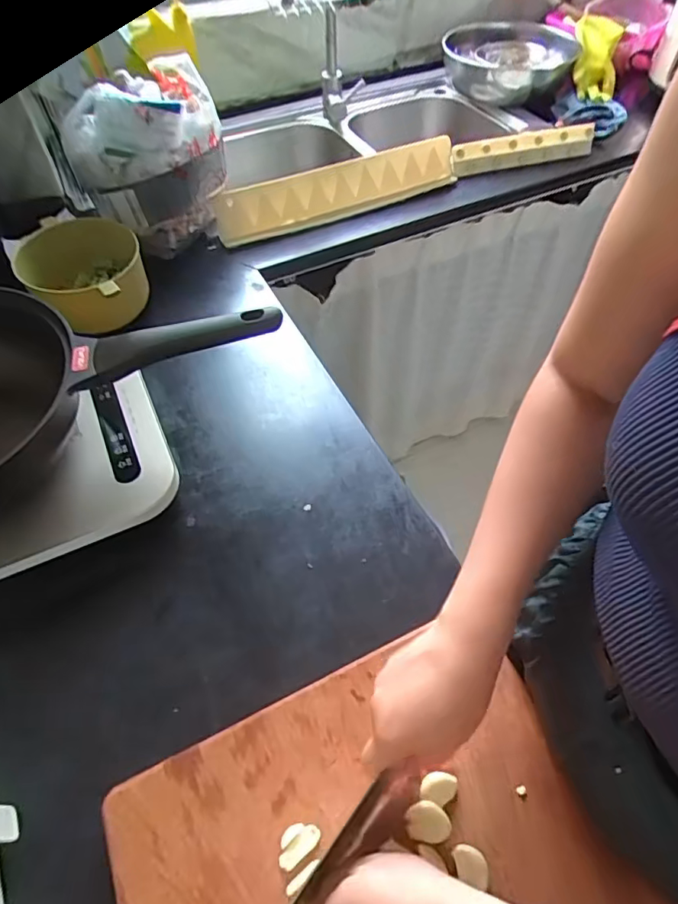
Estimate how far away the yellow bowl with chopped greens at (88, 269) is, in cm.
73.0
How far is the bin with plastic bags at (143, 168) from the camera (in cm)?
78.7
